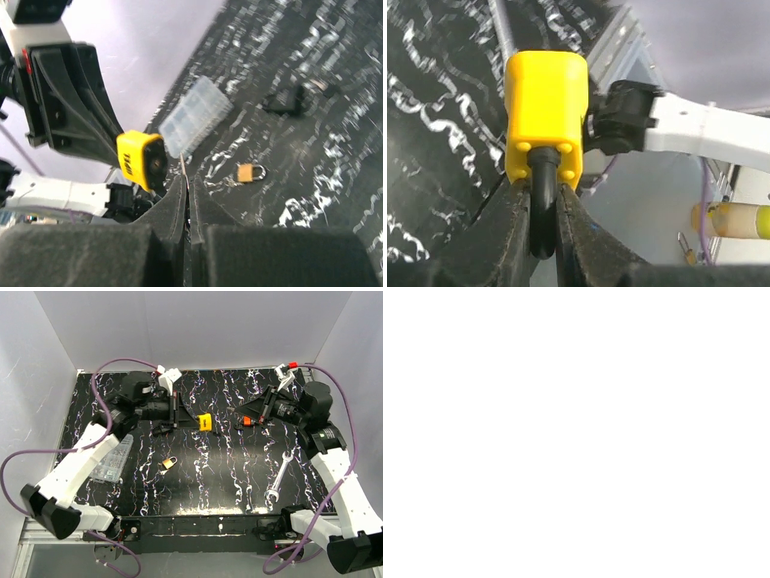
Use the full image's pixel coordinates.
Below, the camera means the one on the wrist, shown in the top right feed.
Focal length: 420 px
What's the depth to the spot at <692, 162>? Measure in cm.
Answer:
About 94.8 centimeters.
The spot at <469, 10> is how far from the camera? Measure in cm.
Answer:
51.4 centimeters from the camera.
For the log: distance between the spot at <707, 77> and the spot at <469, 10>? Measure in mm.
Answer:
It comes to 502 millimeters.
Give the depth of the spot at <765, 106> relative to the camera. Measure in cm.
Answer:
83.2 centimeters from the camera.
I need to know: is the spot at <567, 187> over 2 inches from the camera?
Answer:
yes
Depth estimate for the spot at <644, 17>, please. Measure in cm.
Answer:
Somewhere near 78.7 centimeters.
